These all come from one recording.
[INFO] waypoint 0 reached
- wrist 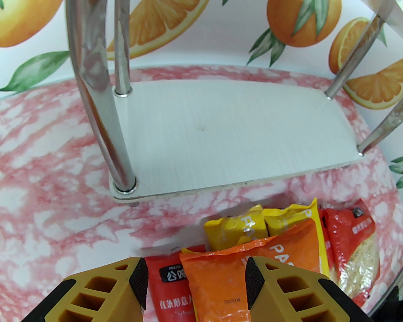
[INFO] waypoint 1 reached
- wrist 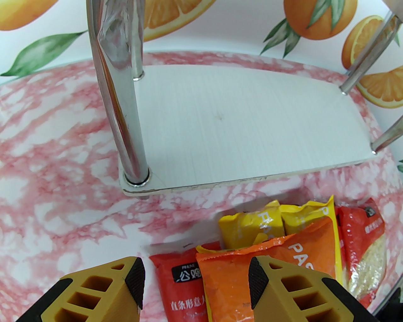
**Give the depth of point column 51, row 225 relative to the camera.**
Approx. 9.2 inches.

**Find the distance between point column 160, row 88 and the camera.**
Approx. 11.1 inches.

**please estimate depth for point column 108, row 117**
Approx. 4.4 inches.

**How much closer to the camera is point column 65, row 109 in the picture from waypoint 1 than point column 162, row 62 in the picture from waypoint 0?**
5.9 inches.

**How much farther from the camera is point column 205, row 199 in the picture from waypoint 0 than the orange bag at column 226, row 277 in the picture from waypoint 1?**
5.5 inches.

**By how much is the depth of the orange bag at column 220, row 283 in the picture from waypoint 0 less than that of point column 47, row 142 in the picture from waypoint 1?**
3.7 inches.

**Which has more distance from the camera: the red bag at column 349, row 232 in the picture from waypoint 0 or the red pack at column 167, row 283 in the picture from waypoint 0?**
The red bag.

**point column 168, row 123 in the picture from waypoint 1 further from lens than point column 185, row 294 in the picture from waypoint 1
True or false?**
True.

